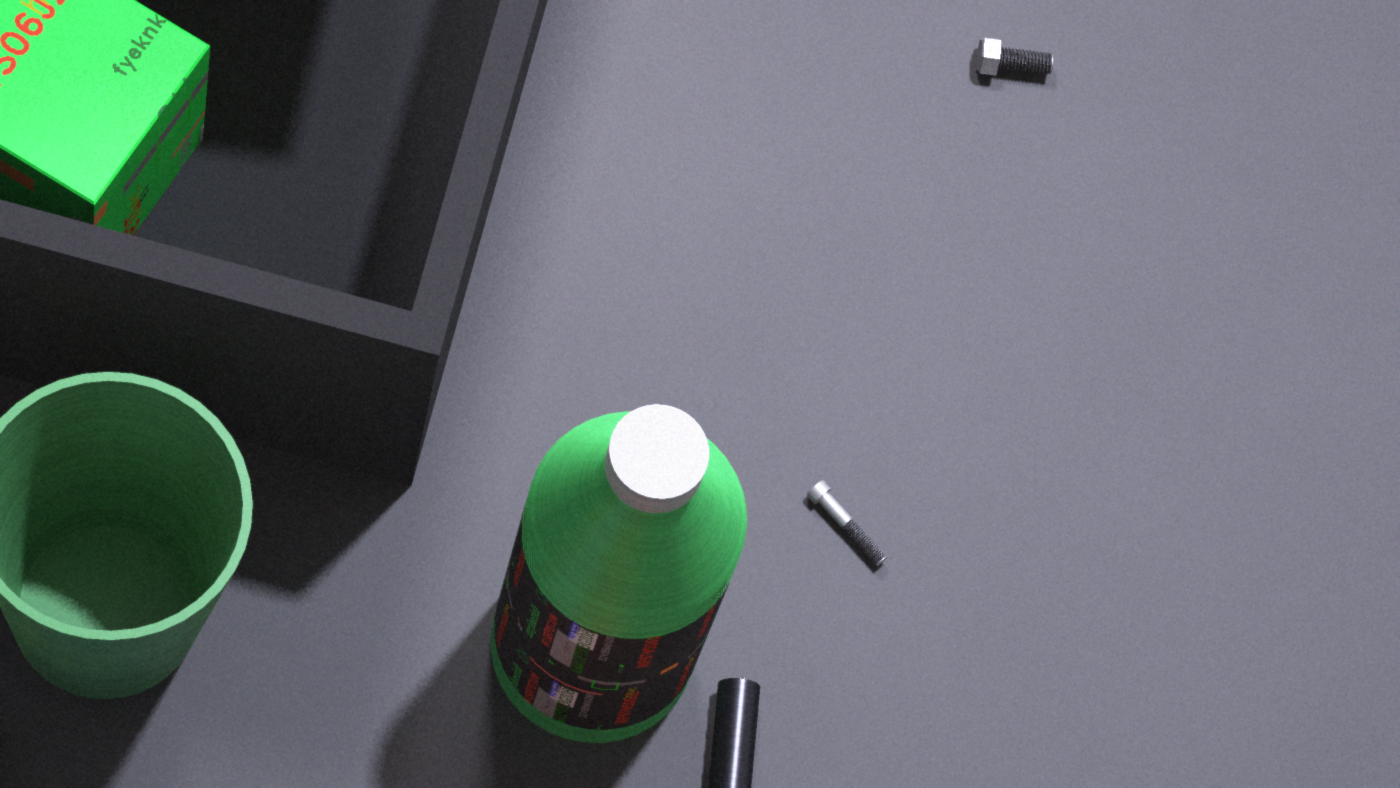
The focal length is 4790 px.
[INFO] the bottle near (617,573)–the bolt near (1010,58) distance: 1.0 feet
[INFO] camera depth of pixel (137,232): 5.4 feet
[INFO] the bottle near (617,573) z-depth: 4.8 feet
[INFO] the cup near (115,528) depth: 5.2 feet
[INFO] pixel (3,498) observed depth: 5.0 feet
